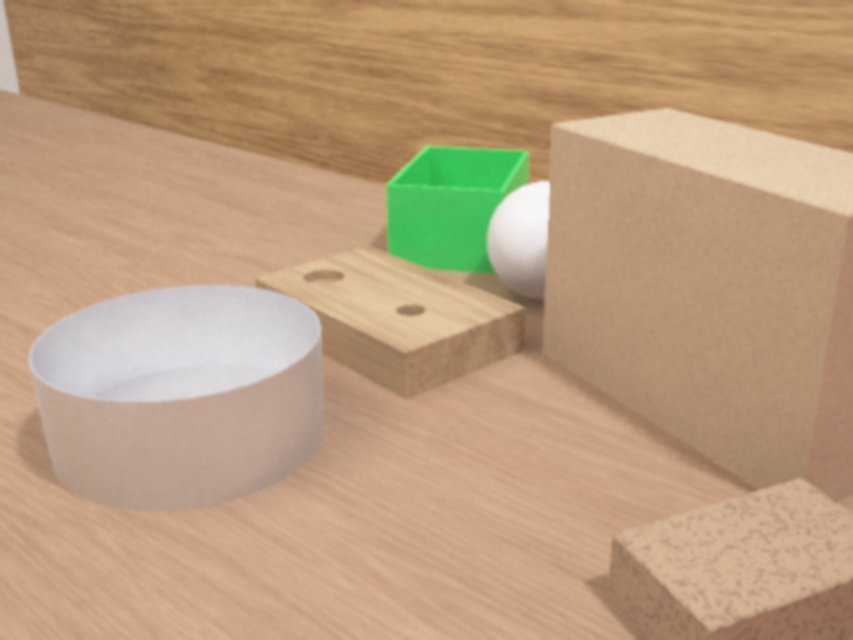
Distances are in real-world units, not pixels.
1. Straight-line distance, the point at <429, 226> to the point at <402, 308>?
4.7 in
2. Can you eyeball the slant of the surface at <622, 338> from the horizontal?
90 degrees
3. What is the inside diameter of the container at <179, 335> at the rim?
4.4 in
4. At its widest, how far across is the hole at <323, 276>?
0.9 in
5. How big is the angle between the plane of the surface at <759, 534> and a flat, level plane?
0 degrees
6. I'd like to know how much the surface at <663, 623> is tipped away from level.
90 degrees
